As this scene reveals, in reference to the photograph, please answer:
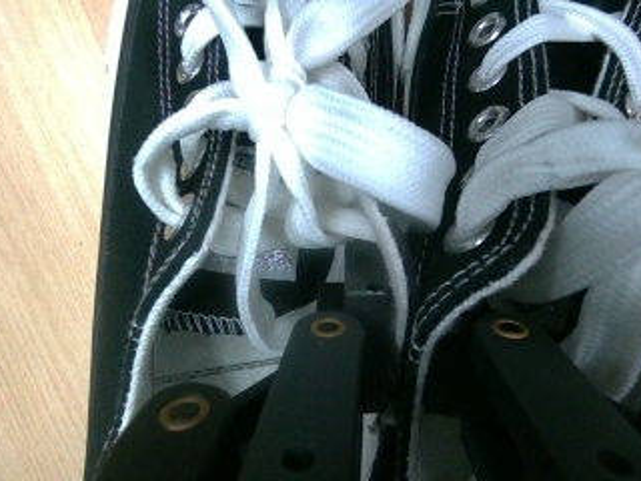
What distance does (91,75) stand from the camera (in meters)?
0.165

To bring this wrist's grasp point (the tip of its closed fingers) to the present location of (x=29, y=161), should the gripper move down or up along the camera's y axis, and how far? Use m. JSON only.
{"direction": "up", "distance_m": 0.035}

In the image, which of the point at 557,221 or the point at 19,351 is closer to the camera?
the point at 557,221

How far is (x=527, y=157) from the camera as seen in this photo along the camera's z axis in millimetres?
80

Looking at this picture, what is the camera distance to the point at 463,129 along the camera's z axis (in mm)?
99

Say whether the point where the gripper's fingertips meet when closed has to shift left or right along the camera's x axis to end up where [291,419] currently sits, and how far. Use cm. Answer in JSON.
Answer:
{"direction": "left", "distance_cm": 2.0}

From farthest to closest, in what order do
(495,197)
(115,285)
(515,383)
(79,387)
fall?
(79,387), (115,285), (495,197), (515,383)

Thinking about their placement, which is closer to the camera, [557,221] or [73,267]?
[557,221]

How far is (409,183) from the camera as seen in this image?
0.078 metres

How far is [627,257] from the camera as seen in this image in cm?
7.3

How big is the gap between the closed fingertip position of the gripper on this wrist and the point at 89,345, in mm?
115

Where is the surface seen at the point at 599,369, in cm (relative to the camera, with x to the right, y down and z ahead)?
(5.2, 2.4, 7.7)

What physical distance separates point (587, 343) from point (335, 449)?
0.181ft

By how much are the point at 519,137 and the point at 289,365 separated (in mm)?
64

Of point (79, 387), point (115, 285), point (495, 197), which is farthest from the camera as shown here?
point (79, 387)

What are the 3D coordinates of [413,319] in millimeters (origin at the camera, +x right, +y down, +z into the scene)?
(18, 15, 83)

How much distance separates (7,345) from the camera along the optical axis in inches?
6.38

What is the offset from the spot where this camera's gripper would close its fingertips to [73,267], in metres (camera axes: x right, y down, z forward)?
(-0.105, 0.003, 0.051)

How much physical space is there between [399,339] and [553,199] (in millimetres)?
39

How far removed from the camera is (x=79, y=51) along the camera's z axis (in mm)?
166

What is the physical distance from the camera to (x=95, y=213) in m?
0.163

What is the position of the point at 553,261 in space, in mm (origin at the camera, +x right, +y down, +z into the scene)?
(44, 4, 80)

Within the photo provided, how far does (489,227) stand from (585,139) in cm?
2.3

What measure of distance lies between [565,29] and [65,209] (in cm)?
16.7

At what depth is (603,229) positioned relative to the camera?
0.242ft

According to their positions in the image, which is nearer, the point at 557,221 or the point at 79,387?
the point at 557,221

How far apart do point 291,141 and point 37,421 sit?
0.486ft
